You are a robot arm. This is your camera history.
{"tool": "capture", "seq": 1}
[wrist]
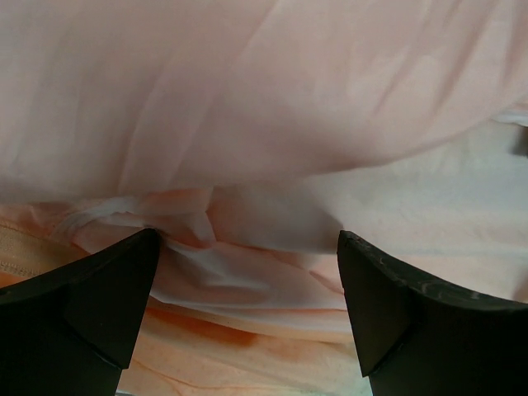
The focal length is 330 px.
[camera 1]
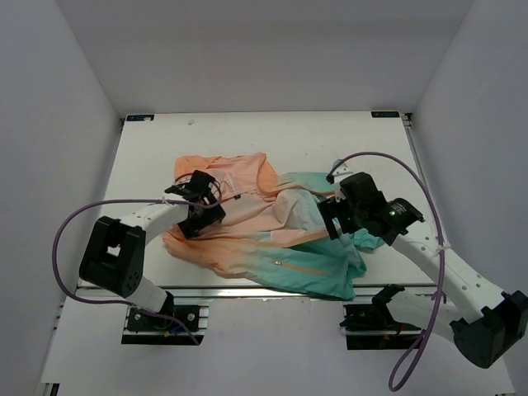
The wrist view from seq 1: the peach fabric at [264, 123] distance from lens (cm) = 13.5
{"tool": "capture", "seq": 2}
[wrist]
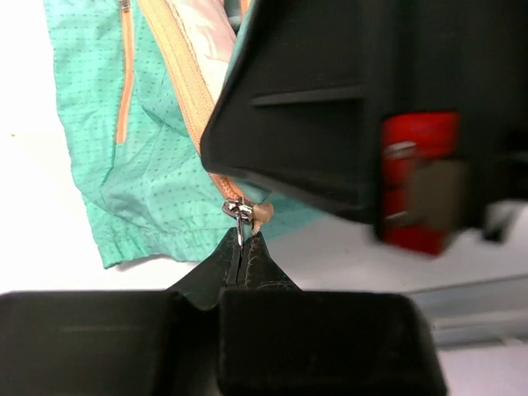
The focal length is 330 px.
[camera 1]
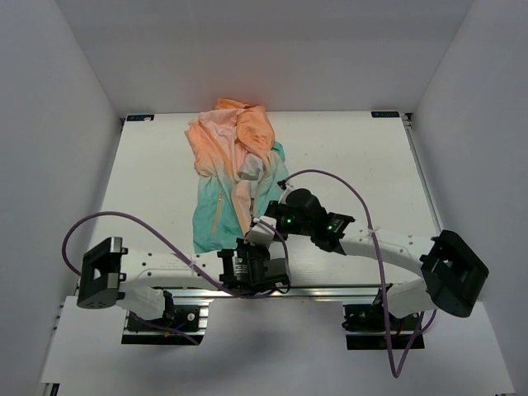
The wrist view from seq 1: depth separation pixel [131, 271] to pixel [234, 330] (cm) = 7.1
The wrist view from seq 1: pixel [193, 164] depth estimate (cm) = 14.2
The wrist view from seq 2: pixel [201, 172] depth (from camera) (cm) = 24.9
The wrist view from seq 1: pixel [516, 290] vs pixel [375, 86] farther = pixel [516, 290]
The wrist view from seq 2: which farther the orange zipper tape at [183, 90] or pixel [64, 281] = pixel [64, 281]
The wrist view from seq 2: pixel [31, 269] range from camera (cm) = 30.7
